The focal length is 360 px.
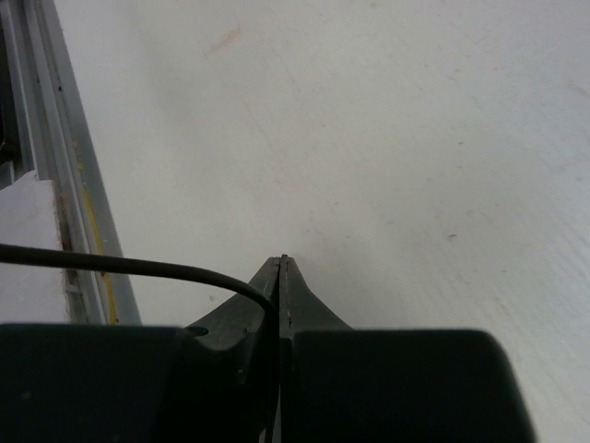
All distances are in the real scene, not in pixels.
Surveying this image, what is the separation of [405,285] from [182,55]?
0.191m

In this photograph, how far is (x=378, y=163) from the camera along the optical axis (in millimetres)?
157

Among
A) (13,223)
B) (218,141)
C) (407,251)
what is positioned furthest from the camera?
(13,223)

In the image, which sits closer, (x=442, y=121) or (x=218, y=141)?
(x=442, y=121)

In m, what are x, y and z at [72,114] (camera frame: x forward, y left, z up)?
(0.243, 0.152, 0.076)

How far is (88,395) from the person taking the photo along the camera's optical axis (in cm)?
3.0

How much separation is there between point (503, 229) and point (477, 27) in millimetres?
99

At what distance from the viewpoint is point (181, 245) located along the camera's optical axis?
0.174 metres

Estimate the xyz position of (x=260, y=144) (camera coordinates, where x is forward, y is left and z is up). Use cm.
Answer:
(18.0, 1.7, 4.1)

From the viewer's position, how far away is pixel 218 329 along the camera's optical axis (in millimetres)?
76

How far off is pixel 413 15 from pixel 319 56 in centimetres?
5.0

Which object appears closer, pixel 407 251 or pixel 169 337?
pixel 169 337

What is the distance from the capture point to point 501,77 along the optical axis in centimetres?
15.3

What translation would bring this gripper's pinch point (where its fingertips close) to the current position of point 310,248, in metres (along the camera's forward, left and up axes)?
(0.004, -0.013, 0.007)

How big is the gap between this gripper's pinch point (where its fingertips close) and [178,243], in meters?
0.057

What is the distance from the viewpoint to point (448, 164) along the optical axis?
0.482 ft

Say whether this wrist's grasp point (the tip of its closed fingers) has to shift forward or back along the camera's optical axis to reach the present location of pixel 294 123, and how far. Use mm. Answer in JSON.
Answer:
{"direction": "forward", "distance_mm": 29}

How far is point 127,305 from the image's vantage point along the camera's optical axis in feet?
0.580

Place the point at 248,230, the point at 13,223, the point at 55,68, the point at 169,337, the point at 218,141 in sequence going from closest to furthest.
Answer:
the point at 169,337
the point at 248,230
the point at 218,141
the point at 13,223
the point at 55,68

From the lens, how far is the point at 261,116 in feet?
0.610

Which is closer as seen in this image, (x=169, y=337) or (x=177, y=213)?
(x=169, y=337)

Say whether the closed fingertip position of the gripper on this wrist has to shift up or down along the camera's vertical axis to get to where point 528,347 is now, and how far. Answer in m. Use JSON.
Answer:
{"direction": "down", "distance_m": 0.023}

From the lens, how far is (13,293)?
198 mm

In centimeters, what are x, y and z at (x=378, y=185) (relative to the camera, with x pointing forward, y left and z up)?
(15.4, -3.5, 1.8)

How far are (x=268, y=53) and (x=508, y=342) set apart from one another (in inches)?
7.07

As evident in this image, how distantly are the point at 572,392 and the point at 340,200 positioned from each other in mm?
102

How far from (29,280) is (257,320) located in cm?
17.9
